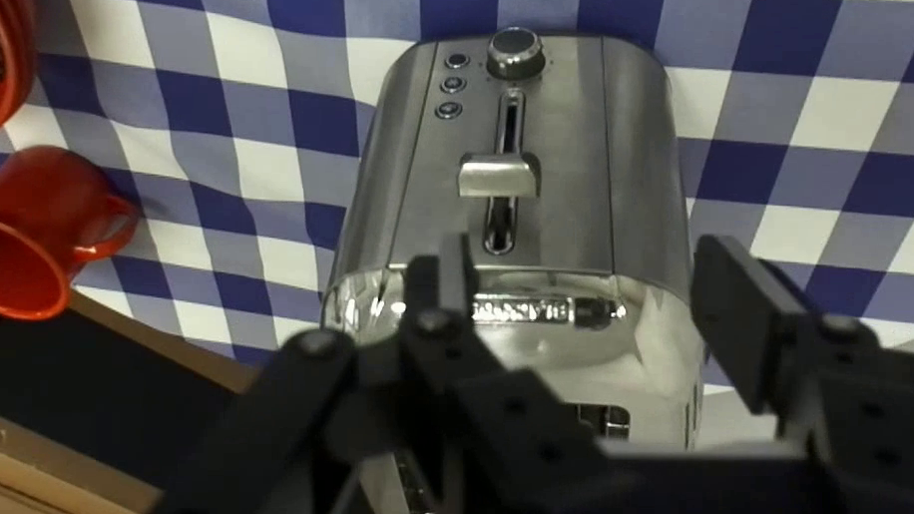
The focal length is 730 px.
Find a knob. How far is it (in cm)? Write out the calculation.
Pixel: (515, 55)
Edge pixels: (487, 53), (544, 53)
Apparent size = 544 - 487 = 57 px
True size ≈ 2.5 cm
Depth = focal length × true size / apparent size = 730 × 2.5 / 57 = 32.0 cm
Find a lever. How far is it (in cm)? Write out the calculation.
Pixel: (499, 178)
Edge pixels: (458, 175), (536, 175)
Apparent size = 536 - 458 = 78 px
True size ≈ 2.8 cm
Depth = focal length × true size / apparent size = 730 × 2.8 / 78 = 26.2 cm
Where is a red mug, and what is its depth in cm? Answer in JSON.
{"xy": [47, 186], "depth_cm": 46.0}
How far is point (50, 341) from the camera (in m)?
0.840
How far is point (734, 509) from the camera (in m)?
0.088
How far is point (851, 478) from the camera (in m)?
0.082
